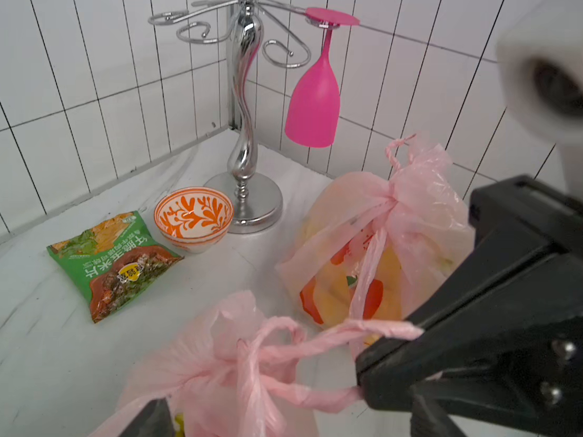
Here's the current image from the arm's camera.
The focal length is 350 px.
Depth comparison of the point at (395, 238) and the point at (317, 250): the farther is the point at (317, 250).
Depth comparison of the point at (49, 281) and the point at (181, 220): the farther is the point at (181, 220).
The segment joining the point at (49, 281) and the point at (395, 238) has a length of 44.0 centimeters.
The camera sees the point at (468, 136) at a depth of 59.9 centimeters.
